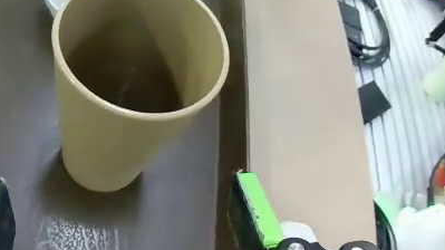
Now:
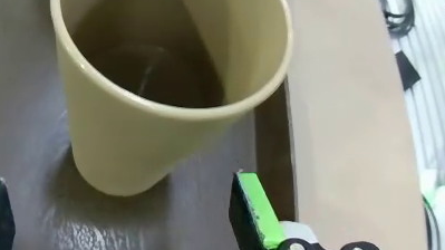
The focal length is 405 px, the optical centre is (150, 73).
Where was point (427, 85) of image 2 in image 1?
[398, 113]
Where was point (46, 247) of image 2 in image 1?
[36, 233]
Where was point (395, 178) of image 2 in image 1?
[348, 193]
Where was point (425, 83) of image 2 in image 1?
[396, 111]
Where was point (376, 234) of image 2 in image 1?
[327, 242]
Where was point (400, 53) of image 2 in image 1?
[372, 83]
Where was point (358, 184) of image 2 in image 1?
[312, 197]
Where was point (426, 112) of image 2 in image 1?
[395, 138]
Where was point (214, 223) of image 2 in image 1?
[180, 222]
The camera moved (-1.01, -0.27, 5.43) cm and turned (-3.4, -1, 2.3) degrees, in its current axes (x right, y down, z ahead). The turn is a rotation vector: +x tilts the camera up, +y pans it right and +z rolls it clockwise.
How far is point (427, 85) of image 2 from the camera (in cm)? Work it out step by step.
In image 1: (398, 113)
Lens distortion: too large to triangulate
Depth: about 57.7 cm
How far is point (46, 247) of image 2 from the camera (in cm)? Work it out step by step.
In image 1: (36, 233)
Lens distortion: too large to triangulate
Depth: about 23.2 cm
